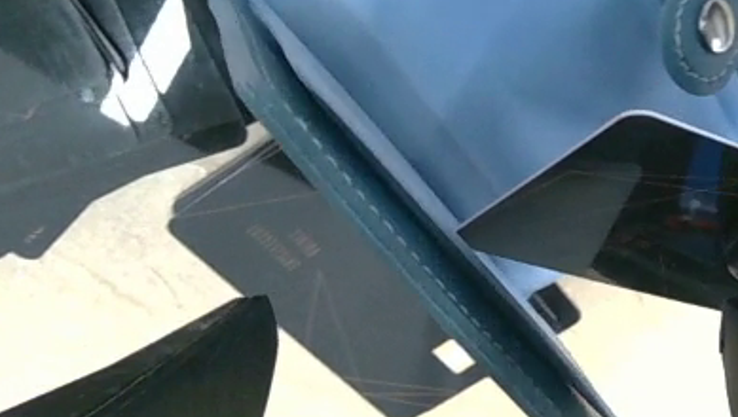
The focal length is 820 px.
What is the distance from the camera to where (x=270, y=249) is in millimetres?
199

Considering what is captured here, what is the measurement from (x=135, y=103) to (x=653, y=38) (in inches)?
3.99

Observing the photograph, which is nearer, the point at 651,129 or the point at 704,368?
the point at 651,129

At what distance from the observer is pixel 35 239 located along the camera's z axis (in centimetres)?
19.3

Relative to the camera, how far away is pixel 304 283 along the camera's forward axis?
8.07 inches

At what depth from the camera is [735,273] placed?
119 millimetres

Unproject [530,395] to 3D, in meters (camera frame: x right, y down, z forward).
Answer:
(0.024, 0.028, 0.120)

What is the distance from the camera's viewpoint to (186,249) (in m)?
0.199

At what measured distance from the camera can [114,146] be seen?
0.164 metres

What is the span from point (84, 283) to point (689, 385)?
0.532 feet

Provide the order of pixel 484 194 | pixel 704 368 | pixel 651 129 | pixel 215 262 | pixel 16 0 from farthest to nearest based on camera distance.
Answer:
pixel 704 368, pixel 215 262, pixel 484 194, pixel 16 0, pixel 651 129

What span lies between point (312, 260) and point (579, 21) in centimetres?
8.5

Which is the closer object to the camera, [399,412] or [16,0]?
[16,0]

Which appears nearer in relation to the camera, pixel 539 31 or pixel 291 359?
pixel 539 31

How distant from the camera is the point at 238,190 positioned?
7.50 inches

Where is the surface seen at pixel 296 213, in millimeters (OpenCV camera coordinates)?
(-16, 1, 194)

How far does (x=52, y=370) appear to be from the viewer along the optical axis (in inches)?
8.68

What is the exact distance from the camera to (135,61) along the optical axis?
0.156 meters

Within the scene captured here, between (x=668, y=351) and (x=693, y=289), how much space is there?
0.100m

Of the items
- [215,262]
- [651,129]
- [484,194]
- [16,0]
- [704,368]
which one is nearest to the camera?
[651,129]

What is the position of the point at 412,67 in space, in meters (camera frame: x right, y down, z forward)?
(0.009, -0.028, 0.164)

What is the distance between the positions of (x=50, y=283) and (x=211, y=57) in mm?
79

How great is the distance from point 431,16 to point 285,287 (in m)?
0.080
